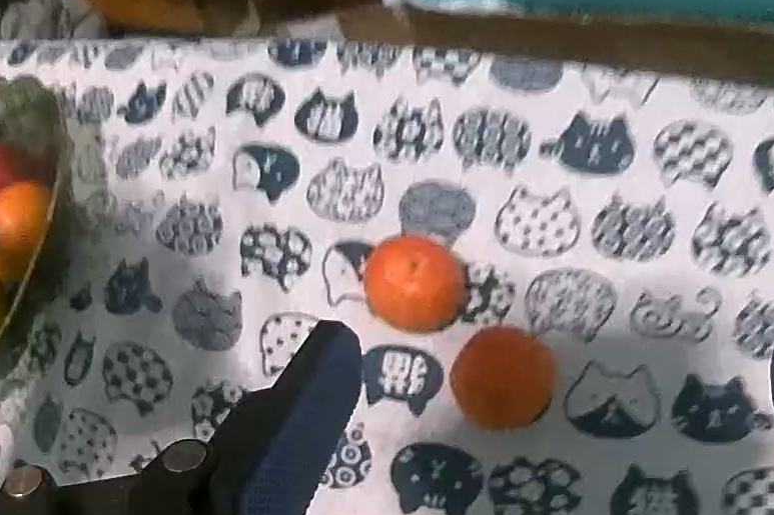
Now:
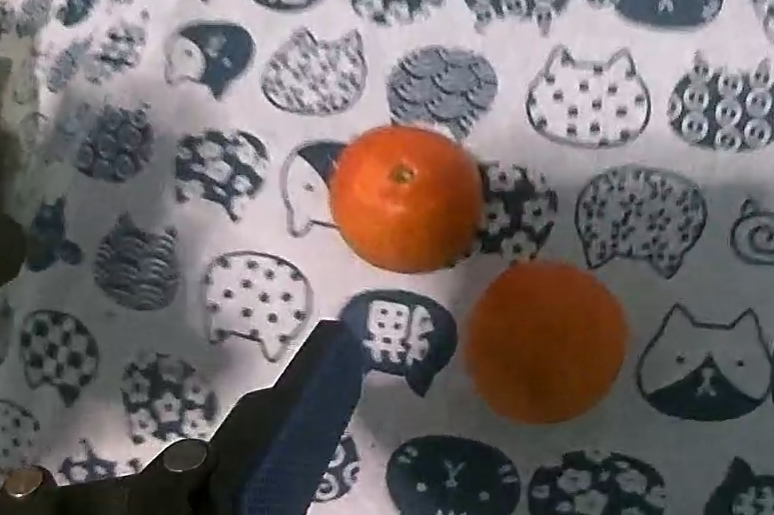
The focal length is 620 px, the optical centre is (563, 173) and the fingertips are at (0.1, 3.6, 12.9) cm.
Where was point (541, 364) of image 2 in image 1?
[498, 390]
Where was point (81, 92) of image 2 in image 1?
[156, 183]
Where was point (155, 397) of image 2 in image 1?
[217, 412]
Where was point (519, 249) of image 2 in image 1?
[487, 321]
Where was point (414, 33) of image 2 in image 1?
[418, 169]
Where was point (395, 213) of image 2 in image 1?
[407, 291]
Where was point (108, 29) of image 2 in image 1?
[177, 136]
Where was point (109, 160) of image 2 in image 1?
[187, 238]
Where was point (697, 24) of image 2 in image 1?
[615, 172]
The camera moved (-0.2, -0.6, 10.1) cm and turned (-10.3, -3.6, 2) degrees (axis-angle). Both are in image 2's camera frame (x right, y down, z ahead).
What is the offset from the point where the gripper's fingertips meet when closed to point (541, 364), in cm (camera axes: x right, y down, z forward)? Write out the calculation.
In image 1: (498, 390)
Lens distortion: too large to triangulate
Estimated depth ≈ 15.1 cm
Right of the camera ≈ -0.6 cm
Down from the camera ≈ 4.8 cm
From the fingertips = (right, down, depth) − fingertips = (-0.6, 4.8, 15.1) − (0.1, 3.6, 12.9) = (-0.7, 1.2, 2.2) cm
Is that point where the fingertips would close? no
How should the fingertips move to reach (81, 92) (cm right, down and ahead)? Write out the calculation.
In image 1: (156, 183)
Lens distortion: too large to triangulate
Estimated depth ≈ 21.4 cm
Right of the camera ≈ -21.7 cm
Down from the camera ≈ -3.6 cm
From the fingertips = (right, down, depth) − fingertips = (-21.7, -3.6, 21.4) − (0.1, 3.6, 12.9) = (-21.8, -7.2, 8.5) cm
Is that point where the fingertips would close? no
